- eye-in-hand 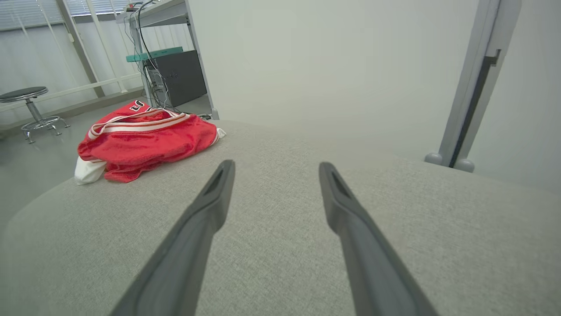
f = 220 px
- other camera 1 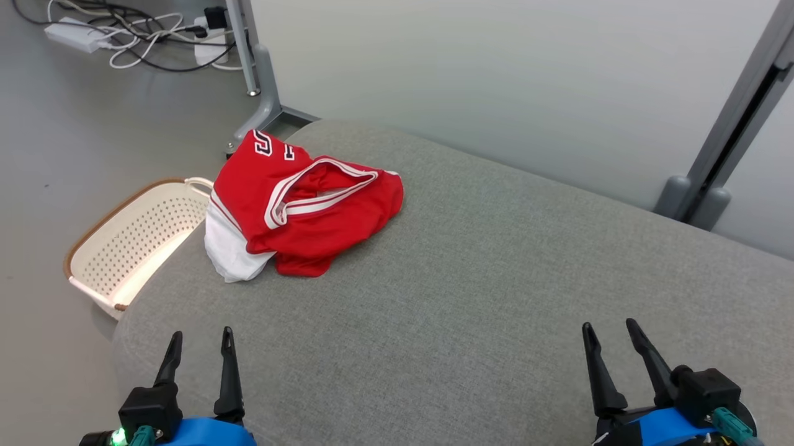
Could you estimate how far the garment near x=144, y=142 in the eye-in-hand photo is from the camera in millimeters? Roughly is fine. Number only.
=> 367
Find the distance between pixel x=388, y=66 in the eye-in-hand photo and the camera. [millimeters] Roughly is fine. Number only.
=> 545
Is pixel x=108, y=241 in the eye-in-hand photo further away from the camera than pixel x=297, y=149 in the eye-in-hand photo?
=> No.
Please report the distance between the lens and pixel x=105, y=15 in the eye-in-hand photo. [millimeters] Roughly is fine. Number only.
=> 2095
